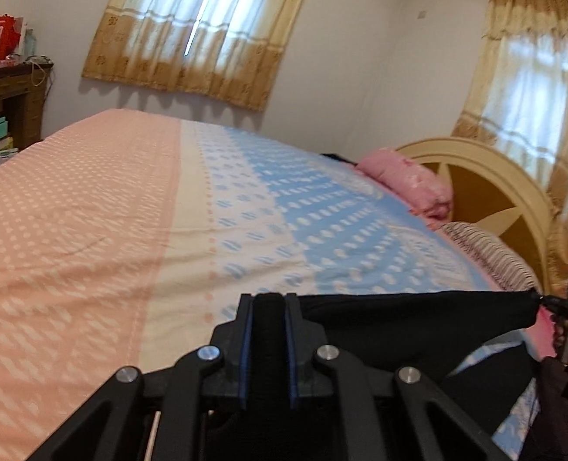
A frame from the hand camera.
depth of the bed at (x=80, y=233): 260 mm
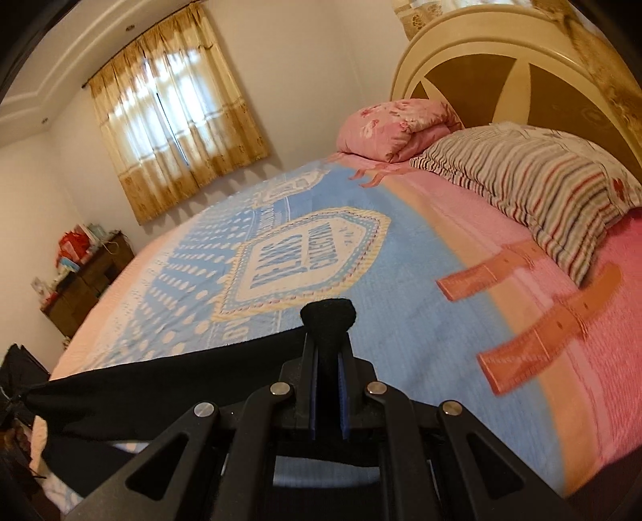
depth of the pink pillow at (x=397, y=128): 730 mm
